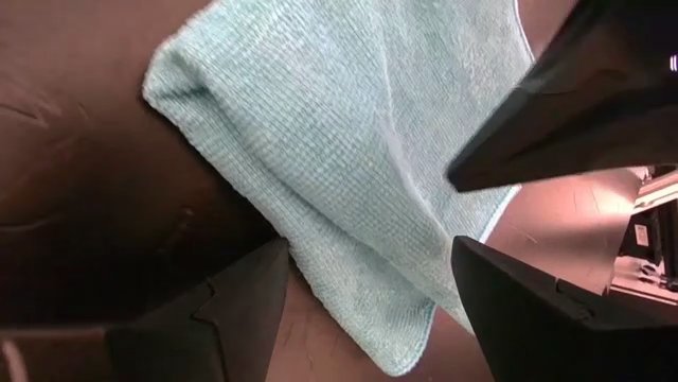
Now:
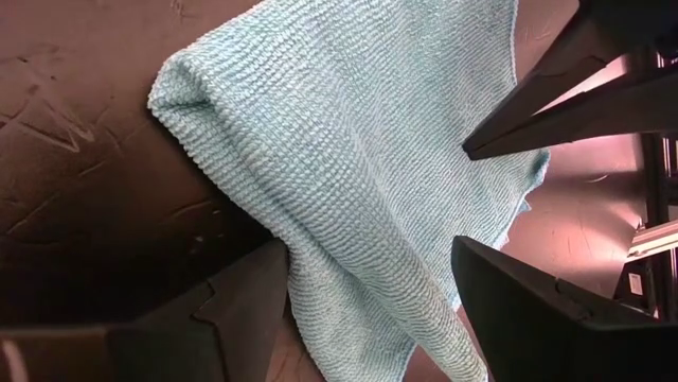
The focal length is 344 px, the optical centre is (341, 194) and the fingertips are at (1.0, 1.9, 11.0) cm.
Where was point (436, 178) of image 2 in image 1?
[446, 137]
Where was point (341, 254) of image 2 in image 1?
[353, 228]
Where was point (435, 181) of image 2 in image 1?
[446, 140]
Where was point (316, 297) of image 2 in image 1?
[330, 270]
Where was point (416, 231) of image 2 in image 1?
[432, 191]
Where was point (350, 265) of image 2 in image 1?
[361, 238]
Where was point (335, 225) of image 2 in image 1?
[344, 202]
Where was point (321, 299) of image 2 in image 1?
[336, 271]
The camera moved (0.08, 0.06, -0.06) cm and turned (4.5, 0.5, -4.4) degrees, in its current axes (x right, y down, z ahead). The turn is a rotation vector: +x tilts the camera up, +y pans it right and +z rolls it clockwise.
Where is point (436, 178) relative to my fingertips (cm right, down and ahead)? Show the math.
Same point in image 1: (446, 137)
Lens distortion: small
Without the rotation = (446, 137) rotated by (-4.5, -0.5, 4.4) degrees = (445, 173)
Parallax in x = 445 - 436 = 9 px, too small to triangulate
Estimated depth: about 15.2 cm
Right of the camera = (x - centre x) * depth / focal length = (436 - 341) * 15.2 / 344 = 4.2 cm
Down from the camera = (y - centre y) * depth / focal length = (178 - 194) * 15.2 / 344 = -0.7 cm
From the fingertips = (right, down, depth) - fingertips = (4.2, -0.7, 15.2) - (1.0, 1.9, 11.0) = (3.2, -2.6, 4.2) cm
Would the fingertips close on that exact spot? no
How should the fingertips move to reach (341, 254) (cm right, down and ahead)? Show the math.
Same point in image 1: (353, 228)
Lens distortion: small
Without the rotation = (353, 228) rotated by (-4.5, -0.5, 4.4) degrees = (346, 256)
Parallax in x = 346 - 341 = 5 px, too small to triangulate
Estimated depth: about 10.6 cm
Right of the camera = (x - centre x) * depth / focal length = (341 - 341) * 10.6 / 344 = 0.0 cm
Down from the camera = (y - centre y) * depth / focal length = (254 - 194) * 10.6 / 344 = 1.8 cm
From the fingertips = (right, down, depth) - fingertips = (0.0, 1.8, 10.6) - (1.0, 1.9, 11.0) = (-1.0, -0.1, -0.4) cm
Would the fingertips close on that exact spot? yes
